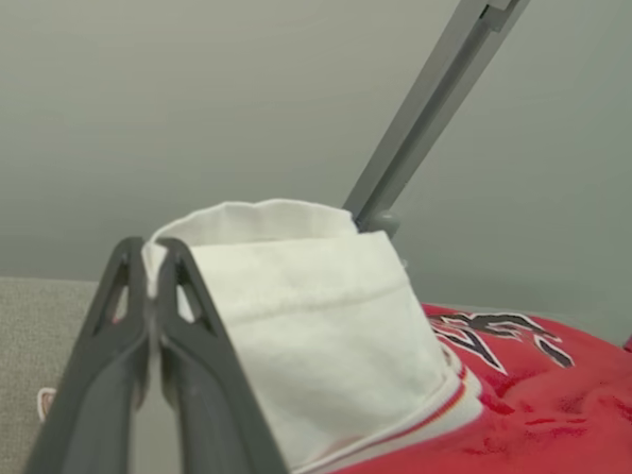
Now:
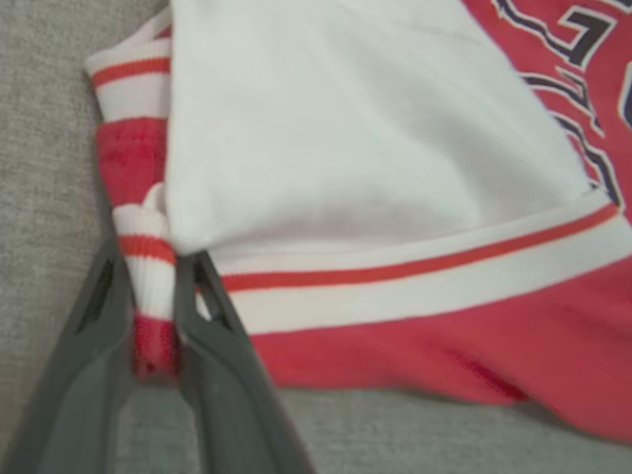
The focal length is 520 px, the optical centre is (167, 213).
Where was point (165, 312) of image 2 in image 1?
moved
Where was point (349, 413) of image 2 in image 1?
out of view
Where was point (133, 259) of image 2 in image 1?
moved
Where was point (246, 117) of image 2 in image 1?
out of view
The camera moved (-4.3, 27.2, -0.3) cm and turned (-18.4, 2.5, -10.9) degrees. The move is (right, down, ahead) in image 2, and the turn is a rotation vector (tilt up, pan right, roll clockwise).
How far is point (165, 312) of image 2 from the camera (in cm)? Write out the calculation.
In image 1: it moved, so can't triangulate
Estimated depth ≈ 8.6 cm
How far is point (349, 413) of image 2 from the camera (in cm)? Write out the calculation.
In image 1: out of view, so can't triangulate
Estimated depth ≈ 11.4 cm
